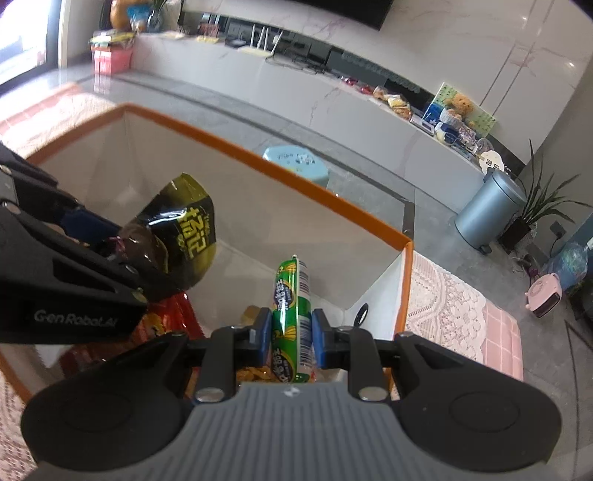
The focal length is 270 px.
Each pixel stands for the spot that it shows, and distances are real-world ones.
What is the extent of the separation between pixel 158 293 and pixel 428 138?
1434 millimetres

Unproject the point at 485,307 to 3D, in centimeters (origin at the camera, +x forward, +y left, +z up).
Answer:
(35.2, -29.7, -8.9)

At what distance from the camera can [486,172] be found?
45.91 inches

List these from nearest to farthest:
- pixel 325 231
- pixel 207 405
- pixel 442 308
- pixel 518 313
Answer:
pixel 207 405
pixel 325 231
pixel 442 308
pixel 518 313

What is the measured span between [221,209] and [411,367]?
0.21 m

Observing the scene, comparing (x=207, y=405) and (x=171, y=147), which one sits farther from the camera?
(x=171, y=147)

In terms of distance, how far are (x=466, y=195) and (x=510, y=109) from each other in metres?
0.63

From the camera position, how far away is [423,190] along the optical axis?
1.41 m

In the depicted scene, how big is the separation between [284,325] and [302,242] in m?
0.11

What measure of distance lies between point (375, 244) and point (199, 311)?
154 mm

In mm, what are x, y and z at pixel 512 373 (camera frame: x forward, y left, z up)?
(287, -324, -183)

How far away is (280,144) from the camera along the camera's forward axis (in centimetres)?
125.9

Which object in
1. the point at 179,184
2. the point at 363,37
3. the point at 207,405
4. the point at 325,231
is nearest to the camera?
the point at 207,405

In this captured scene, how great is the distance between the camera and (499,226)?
112.7 cm

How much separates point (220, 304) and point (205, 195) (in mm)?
109

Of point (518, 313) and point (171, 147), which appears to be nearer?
point (171, 147)

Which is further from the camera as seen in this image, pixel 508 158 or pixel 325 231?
pixel 508 158

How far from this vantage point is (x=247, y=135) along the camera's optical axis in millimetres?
1235

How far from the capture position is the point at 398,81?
1.32m

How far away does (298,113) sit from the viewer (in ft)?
4.60

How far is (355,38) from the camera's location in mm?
1198

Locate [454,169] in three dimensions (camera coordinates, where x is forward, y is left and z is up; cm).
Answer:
(124.9, -84.3, 42.9)

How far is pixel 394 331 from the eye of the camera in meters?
0.15
